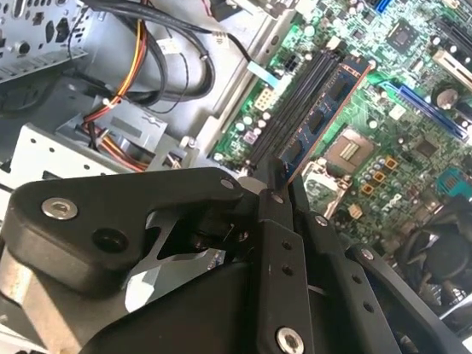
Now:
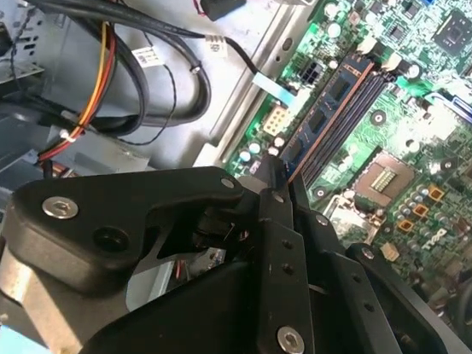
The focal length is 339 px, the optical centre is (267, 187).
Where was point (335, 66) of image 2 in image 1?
[310, 58]
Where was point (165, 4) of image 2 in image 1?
[182, 6]
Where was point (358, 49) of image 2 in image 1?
[327, 45]
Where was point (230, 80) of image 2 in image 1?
[230, 66]
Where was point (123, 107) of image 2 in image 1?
[146, 84]
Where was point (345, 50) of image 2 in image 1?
[319, 46]
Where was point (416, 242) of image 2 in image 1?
[377, 204]
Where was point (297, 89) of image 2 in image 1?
[281, 75]
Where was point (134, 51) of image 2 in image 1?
[158, 41]
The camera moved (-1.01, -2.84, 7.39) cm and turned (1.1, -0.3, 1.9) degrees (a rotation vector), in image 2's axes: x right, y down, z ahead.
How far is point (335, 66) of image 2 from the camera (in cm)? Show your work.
In image 1: (310, 58)
Lens distortion: small
Corrected for the turn = (310, 58) rotated by (-1.1, 0.3, -1.9) degrees = (307, 64)
Shift in x = 307 - 335 = -28 px
Pixels from centre = 307 - 267 = 40 px
Depth = (focal length * move right - pixels from centre * move ahead) / shift = (339 * (-1.01) - 40 * 7.39) / (-28) = (-342.39 - 295.6) / (-28) = -637.99 / (-28) = 22.8 cm
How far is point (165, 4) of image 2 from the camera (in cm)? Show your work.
In image 1: (182, 6)
Lens distortion: small
Corrected for the turn = (182, 6) rotated by (-1.1, 0.3, -1.9) degrees = (179, 17)
Shift in x = 179 - 165 = 14 px
Pixels from centre = 179 - 267 = -88 px
Depth = (focal length * move right - pixels from centre * move ahead) / shift = (339 * (-1.01) - (-88) * 7.39) / 14 = (-342.39 - (-650.32)) / 14 = 307.93 / 14 = 22.0 cm
